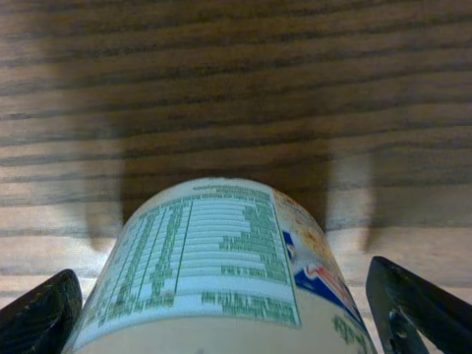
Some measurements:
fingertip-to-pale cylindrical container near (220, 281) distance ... 4 cm.
